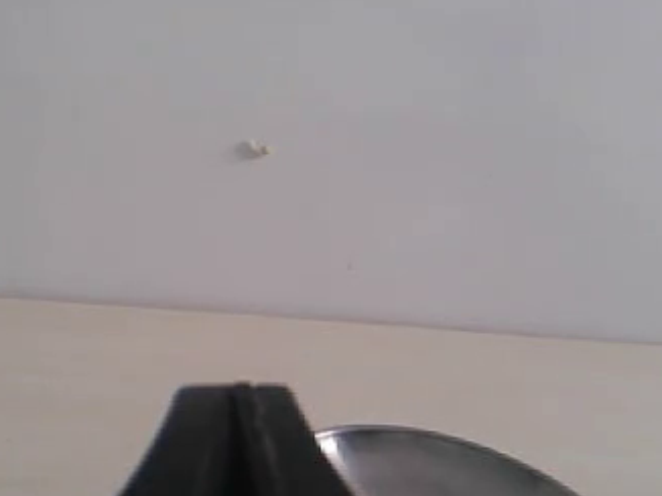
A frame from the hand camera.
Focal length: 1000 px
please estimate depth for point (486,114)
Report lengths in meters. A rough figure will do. 0.71 m
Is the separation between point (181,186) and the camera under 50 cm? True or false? false
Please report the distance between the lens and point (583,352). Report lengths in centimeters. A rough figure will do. 78 cm
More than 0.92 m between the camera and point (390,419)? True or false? false
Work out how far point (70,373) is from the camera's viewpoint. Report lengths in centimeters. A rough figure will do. 60 cm
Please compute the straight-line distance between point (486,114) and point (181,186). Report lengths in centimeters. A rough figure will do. 22 cm
